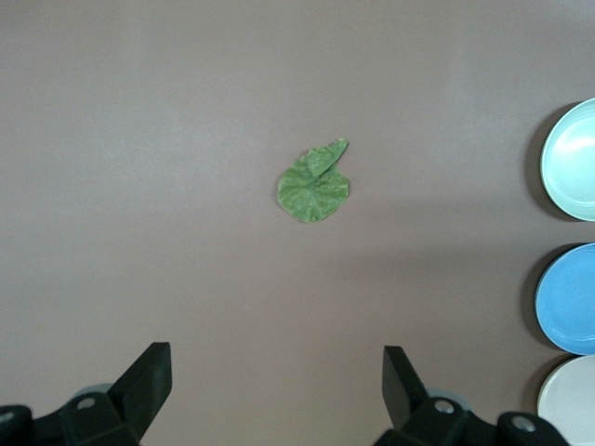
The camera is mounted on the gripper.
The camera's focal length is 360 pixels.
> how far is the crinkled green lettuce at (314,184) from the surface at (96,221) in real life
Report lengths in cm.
37.3
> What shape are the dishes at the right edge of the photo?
They are round.
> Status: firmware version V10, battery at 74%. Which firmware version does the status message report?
The firmware version is V10.
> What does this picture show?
A green leaf-like item lies on a plain greyish-brown surface, with three round dishes along the right edge and two black gripper fingers at the bottom.
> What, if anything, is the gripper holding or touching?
The gripper isn't holding or touching anything.
